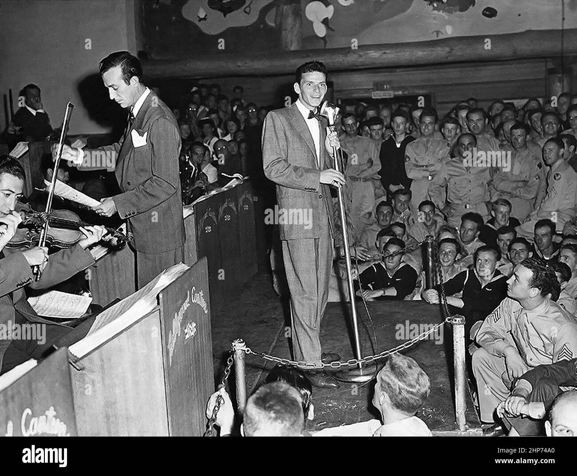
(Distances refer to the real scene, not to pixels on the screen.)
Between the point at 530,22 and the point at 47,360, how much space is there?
9.72 m

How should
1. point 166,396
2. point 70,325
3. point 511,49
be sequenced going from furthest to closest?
point 511,49 → point 70,325 → point 166,396

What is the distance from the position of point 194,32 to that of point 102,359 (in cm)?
921

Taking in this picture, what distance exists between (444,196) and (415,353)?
356 centimetres

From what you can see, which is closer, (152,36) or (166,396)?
(166,396)

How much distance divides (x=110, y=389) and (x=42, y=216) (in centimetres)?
96

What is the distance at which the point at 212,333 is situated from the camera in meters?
4.95

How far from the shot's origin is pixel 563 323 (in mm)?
3486

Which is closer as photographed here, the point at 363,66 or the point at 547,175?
the point at 547,175

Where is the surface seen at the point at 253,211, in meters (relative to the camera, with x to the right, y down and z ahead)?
(-0.34, -0.26, 6.68)

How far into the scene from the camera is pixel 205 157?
7141 millimetres

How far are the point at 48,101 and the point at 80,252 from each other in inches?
309

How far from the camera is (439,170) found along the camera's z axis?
739 cm

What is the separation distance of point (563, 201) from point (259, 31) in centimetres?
592

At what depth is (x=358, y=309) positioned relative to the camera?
509 centimetres

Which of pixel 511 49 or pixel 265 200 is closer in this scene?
pixel 265 200

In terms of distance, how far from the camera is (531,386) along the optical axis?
10.5 feet

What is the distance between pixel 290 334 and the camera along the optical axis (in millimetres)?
4688

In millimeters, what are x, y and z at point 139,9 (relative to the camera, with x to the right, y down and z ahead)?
(-2306, -3536, 10570)

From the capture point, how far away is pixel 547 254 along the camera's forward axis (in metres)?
5.52

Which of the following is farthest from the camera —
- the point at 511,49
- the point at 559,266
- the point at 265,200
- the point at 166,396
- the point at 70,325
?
the point at 511,49

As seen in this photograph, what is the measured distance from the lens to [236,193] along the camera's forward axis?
20.2 ft

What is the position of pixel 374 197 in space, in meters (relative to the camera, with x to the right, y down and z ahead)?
(0.96, -0.46, 7.60)
